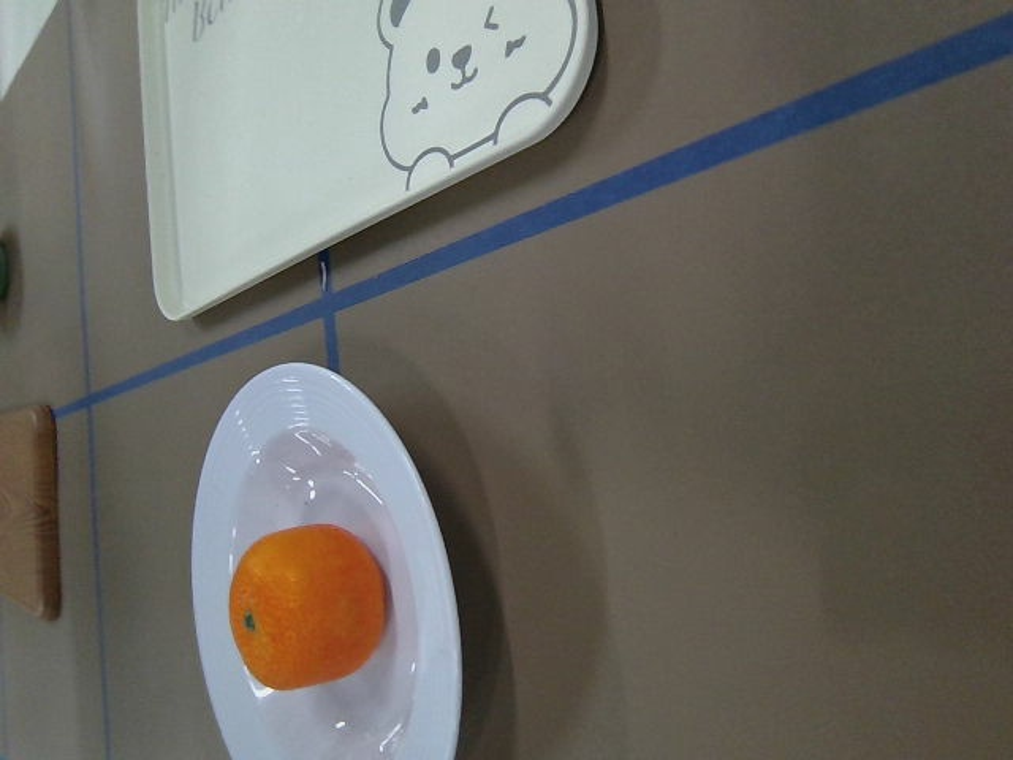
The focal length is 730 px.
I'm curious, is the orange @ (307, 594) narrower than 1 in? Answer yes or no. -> no
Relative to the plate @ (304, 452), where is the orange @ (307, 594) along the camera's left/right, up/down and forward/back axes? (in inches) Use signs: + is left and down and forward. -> (-0.7, +2.1, -2.2)
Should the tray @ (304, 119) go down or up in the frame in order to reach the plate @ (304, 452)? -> down
